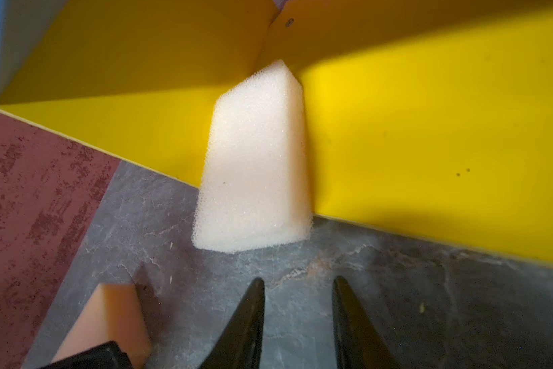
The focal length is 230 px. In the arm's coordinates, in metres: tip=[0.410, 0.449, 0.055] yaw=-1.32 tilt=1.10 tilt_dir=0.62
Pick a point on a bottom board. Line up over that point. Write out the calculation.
Bottom board: pixel (429, 122)
Where the gripper would land: (323, 292)
Offset right in the picture: about 0.067 m
Offset up in the picture: about 0.069 m
Picture right, in the arm's axes = (cos(yaw), sin(yaw)) = (cos(-1.32), sin(-1.32)) = (0.248, -0.969)
Picture up, in the arm's axes = (-sin(yaw), cos(yaw)) = (0.969, 0.248)
Move = offset right * picture right + offset up * picture up = 0.067 * (0.248, -0.969) + 0.069 * (0.969, 0.248) = (0.083, -0.048) m
New position = tip + move = (0.410, 0.449) + (0.083, -0.048) = (0.493, 0.401) m
Length of the move = sqrt(0.083^2 + (-0.048)^2) = 0.096 m
Lined up before the move (within 0.02 m)? 0.096 >= 0.02, so no
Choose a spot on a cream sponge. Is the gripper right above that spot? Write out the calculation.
Cream sponge: pixel (255, 161)
Where the gripper would land: (323, 292)
Offset right in the picture: about -0.024 m
Offset up in the picture: about 0.064 m
Picture right, in the arm's axes = (cos(yaw), sin(yaw)) = (cos(-1.32), sin(-1.32)) = (0.248, -0.969)
Picture up, in the arm's axes = (-sin(yaw), cos(yaw)) = (0.969, 0.248)
Move = offset right * picture right + offset up * picture up = -0.024 * (0.248, -0.969) + 0.064 * (0.969, 0.248) = (0.056, 0.039) m
New position = tip + move = (0.410, 0.449) + (0.056, 0.039) = (0.466, 0.488) m
Length of the move = sqrt(0.056^2 + 0.039^2) = 0.068 m
Lined up (within 0.02 m)? 0.068 >= 0.02, so no
